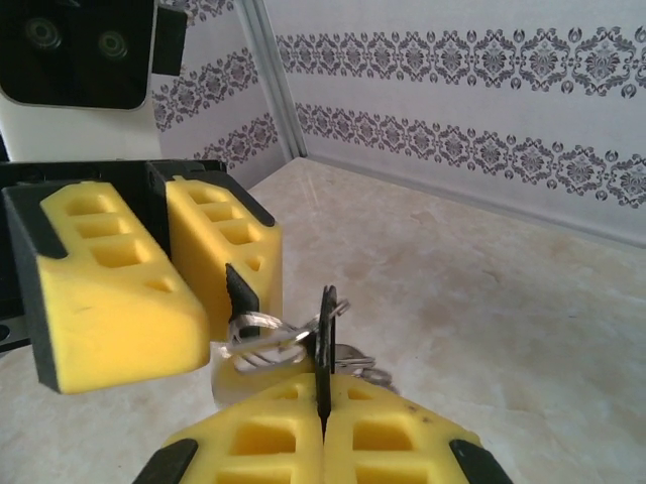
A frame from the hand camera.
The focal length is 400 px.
Depth-wise, pixel (x=267, y=74) exceeds pixel (x=142, y=452) by 37.3 centimetres.
In camera coordinates, pixel (x=112, y=436) has a depth of 45.2 centimetres.
Measured from the camera, pixel (x=129, y=412) is 47.0 centimetres away.
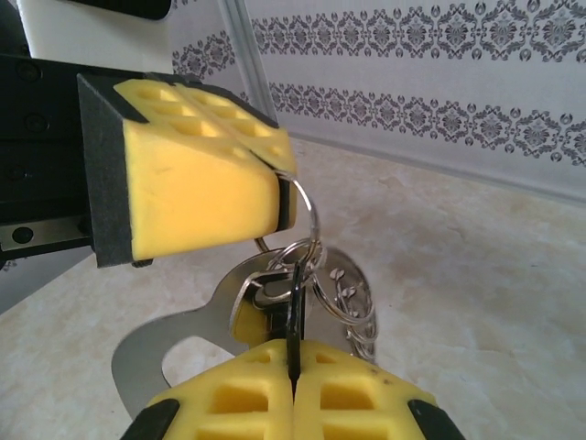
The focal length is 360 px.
Depth-wise, pixel (x=35, y=379) exceeds pixel (x=552, y=393) by 14.8 centimetres.
In camera coordinates, pixel (x=12, y=147) has a depth of 11.0 centimetres.
Measured from the camera, pixel (x=221, y=218) is 8.6 centimetres away.
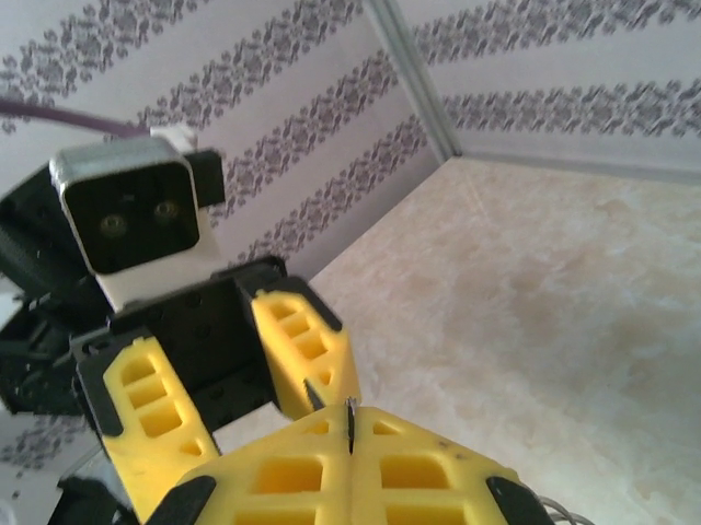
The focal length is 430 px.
Depth-wise, pixel (x=612, y=190) exceeds pixel (x=318, y=469) by 47.4 centimetres.
In camera coordinates, pixel (x=686, y=293) has a depth of 39.7 centimetres.
Measured from the camera, pixel (x=342, y=456) is 6.9 centimetres away.
